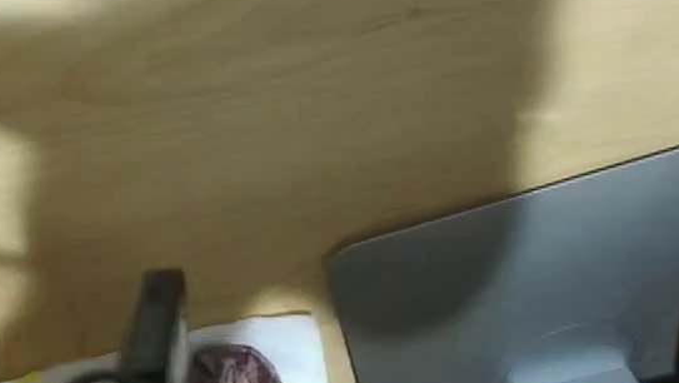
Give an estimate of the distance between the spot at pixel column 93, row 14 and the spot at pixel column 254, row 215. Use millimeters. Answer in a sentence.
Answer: The vector from the spot at pixel column 93, row 14 to the spot at pixel column 254, row 215 has a length of 131 millimeters.
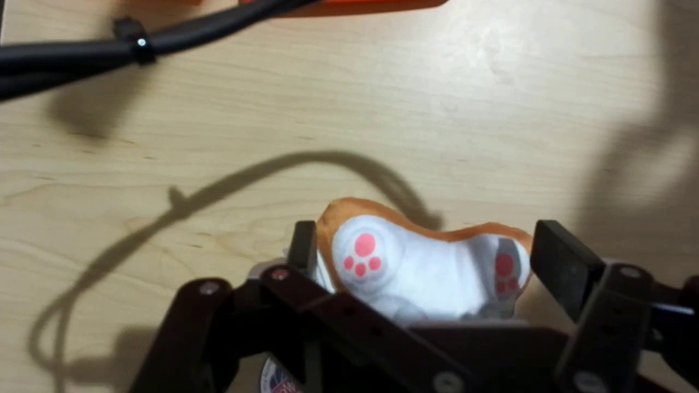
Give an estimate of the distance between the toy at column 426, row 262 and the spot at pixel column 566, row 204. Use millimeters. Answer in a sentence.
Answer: The vector from the toy at column 426, row 262 to the spot at pixel column 566, row 204 has a length of 103 millimeters.
